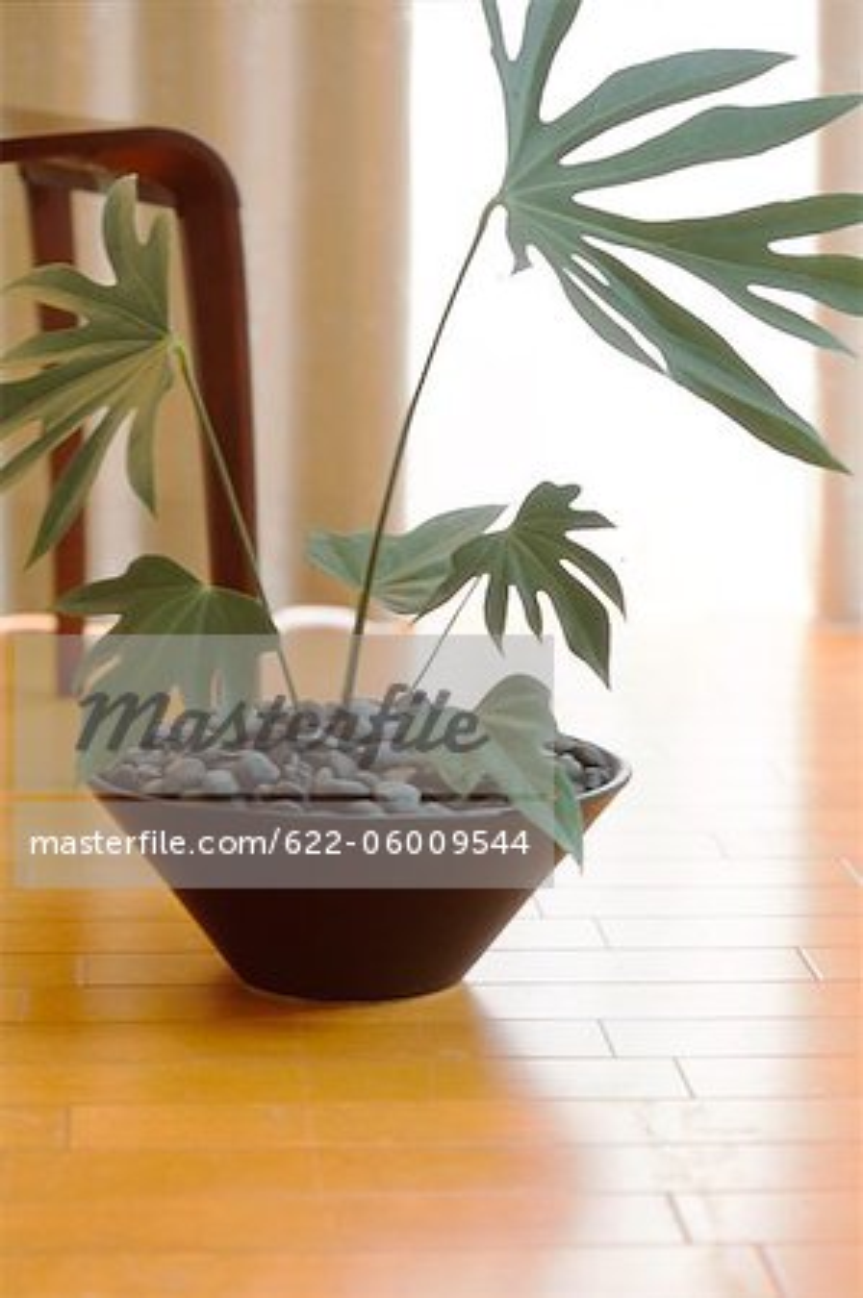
[INFO] the large palmate leaf at (168,644) breadth: 0.11 m.
[INFO] the plant stem at (399,460) distance to camera: 2.06 m.
[INFO] longest extent of the plant stem at (399,460): 0.29 m.
[INFO] camera depth of the large palmate leaf at (168,644): 1.98 m.
[INFO] line length the dark ceramic pot at (347,886) to the large palmate leaf at (168,644): 0.16 m.
